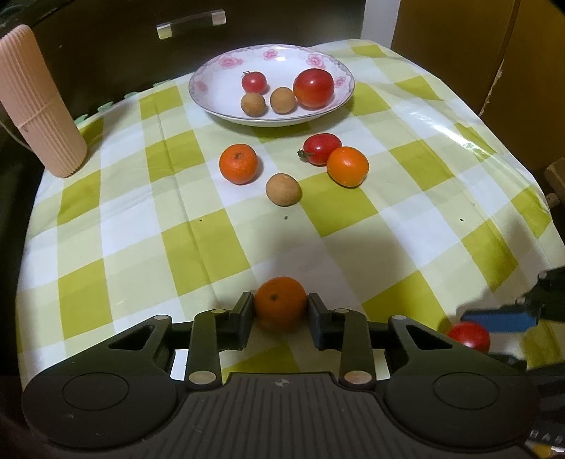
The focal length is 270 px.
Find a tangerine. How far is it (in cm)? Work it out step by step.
Position in the image: (280, 303)
Opposite edges: (280, 276), (280, 331)
Size in the image = 331 - 276 = 55 px
Real size ≈ 3.1 cm
Depth = focal length * real size / size in the image = 270 * 3.1 / 55 = 15.2 cm
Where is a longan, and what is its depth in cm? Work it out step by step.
Position in the image: (283, 189)
Opposite edges: (270, 177), (296, 203)
Size in the image = sqrt((296 - 270)^2 + (203 - 177)^2) = 37 px
Real size ≈ 2.8 cm
Depth = focal length * real size / size in the image = 270 * 2.8 / 37 = 20.4 cm
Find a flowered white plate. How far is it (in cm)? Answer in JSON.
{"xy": [211, 76], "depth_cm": 27.5}
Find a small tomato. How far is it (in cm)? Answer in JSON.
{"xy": [253, 81], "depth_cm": 25.9}
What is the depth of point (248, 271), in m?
0.185
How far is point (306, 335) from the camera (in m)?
0.164
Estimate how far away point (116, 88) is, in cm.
28.2
